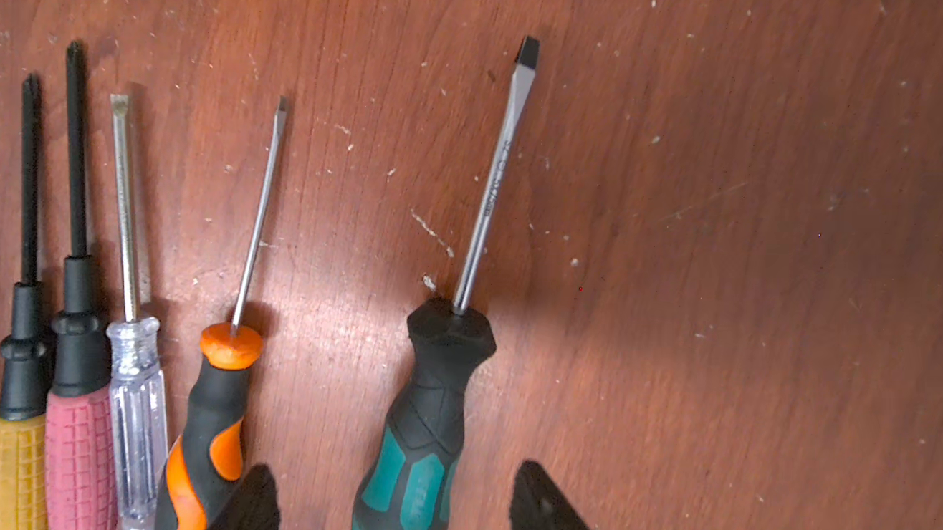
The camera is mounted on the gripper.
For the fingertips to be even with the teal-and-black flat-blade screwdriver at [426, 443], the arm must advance 37 mm.
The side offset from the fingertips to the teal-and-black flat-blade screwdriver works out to 5 mm to the right.
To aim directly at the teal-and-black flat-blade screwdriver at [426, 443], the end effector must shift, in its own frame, down.
